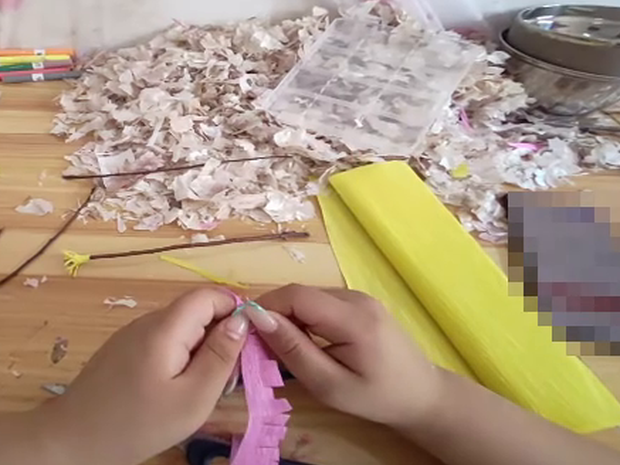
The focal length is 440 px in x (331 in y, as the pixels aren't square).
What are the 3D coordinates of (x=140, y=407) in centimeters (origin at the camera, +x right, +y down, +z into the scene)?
(-7.6, 10.4, 21.0)

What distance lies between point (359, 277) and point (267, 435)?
0.171 meters

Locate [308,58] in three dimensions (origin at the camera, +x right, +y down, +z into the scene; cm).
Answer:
(0.5, -25.0, 47.3)

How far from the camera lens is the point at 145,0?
0.430m

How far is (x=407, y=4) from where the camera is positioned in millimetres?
482

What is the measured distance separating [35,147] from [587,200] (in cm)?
54.2

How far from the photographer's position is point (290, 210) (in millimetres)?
406

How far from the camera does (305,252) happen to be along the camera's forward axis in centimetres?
38.7

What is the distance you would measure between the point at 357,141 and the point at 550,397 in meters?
0.264

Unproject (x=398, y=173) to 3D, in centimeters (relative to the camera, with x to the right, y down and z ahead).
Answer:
(7.4, -7.0, 42.8)

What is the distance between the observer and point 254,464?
0.802ft

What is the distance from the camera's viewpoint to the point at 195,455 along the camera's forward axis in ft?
0.893

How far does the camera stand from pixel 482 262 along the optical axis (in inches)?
15.45

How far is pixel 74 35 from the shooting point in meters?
0.454

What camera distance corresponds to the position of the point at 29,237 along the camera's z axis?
1.055 feet
